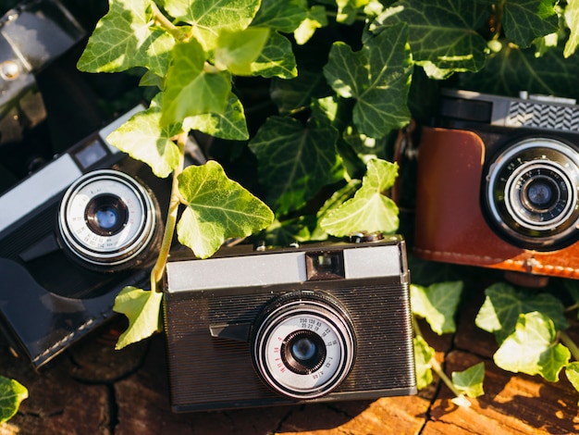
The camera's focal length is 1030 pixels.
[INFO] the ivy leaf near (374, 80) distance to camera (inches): 17.2
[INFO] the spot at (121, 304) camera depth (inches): 16.0
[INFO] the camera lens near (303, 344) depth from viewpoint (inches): 16.7
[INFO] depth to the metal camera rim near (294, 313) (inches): 16.1
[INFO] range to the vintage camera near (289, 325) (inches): 16.2
